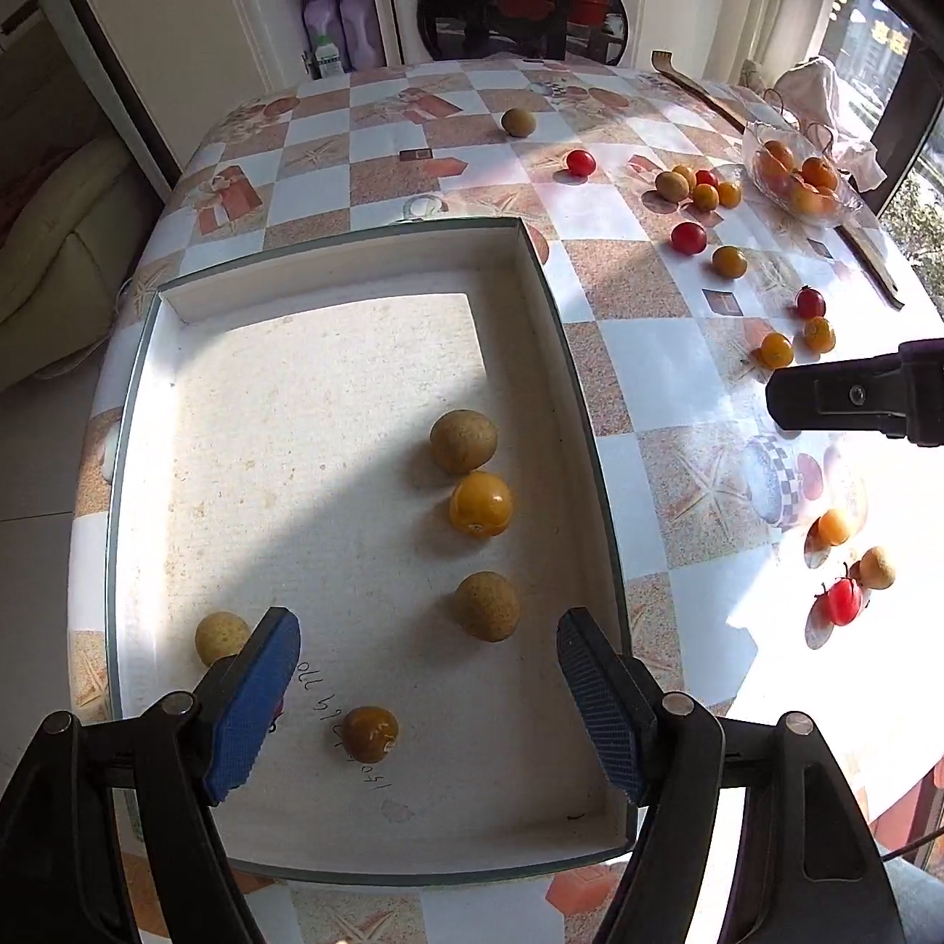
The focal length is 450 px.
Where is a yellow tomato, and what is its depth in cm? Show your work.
Position in the image: (478, 509)
Edge pixels: (451, 494), (511, 514)
Size in the image = √((511 - 451)² + (514 - 494)²) = 63 px
Actual size ≈ 2.4 cm
Depth = focal length × actual size / size in the image = 450 × 2.4 / 63 = 17.1 cm
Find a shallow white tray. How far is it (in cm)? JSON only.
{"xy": [279, 476], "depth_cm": 20.1}
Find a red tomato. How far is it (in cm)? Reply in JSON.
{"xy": [687, 237], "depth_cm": 21.4}
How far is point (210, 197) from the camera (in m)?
0.283
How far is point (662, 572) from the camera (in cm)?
17.6
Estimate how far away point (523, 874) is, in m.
0.117
